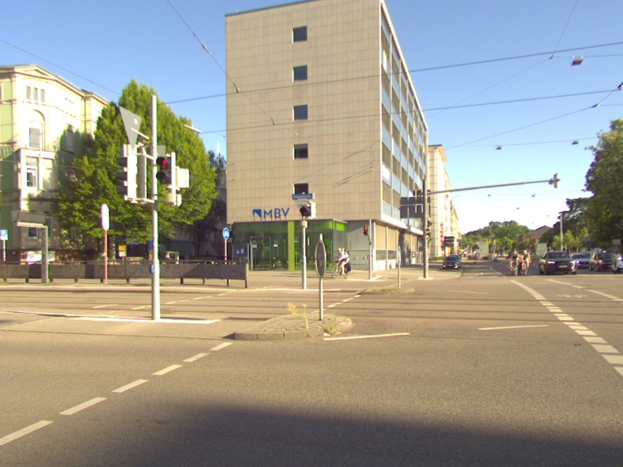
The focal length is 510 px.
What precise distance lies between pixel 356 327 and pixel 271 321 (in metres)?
1.89

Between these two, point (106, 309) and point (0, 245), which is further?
point (0, 245)

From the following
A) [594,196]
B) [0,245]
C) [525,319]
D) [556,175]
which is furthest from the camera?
[594,196]

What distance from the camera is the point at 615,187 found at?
232ft

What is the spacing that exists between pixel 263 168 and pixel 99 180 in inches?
551

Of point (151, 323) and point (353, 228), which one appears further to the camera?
point (353, 228)

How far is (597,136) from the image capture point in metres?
72.8

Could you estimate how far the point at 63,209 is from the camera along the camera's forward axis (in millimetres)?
36806

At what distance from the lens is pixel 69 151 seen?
45412 mm

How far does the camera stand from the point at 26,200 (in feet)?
130

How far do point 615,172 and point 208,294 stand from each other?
74.2m

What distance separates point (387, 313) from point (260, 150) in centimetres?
3499

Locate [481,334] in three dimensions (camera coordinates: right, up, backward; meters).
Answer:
(2.68, -1.57, -8.07)

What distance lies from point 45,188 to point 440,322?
135ft

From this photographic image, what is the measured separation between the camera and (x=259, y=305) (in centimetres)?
1394

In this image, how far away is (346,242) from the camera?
4254 centimetres

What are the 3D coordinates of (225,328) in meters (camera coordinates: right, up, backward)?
(-1.53, -1.63, -8.87)

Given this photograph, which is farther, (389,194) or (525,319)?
(389,194)

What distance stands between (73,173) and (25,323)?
129 ft

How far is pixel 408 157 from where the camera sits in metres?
65.3

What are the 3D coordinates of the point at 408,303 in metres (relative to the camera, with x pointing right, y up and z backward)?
(2.69, -1.91, -14.14)

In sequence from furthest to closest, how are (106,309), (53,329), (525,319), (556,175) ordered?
(556,175) → (106,309) → (525,319) → (53,329)

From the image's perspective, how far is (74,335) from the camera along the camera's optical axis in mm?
8649
